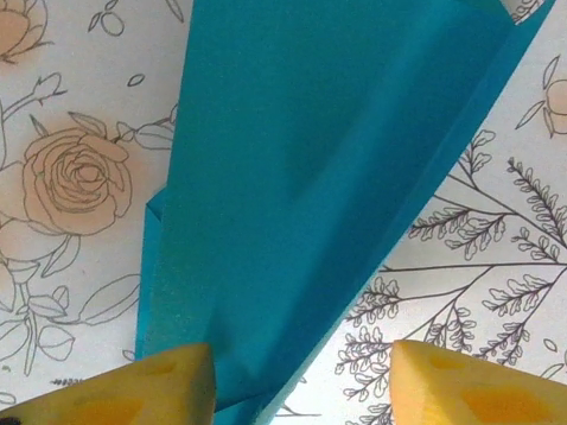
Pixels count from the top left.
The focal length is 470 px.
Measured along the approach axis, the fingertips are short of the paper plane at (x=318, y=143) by 3.1 cm.
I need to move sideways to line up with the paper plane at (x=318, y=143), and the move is 0.4 cm to the right.
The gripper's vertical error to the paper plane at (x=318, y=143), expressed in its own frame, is 3.7 cm up.
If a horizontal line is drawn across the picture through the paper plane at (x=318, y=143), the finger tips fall below it.
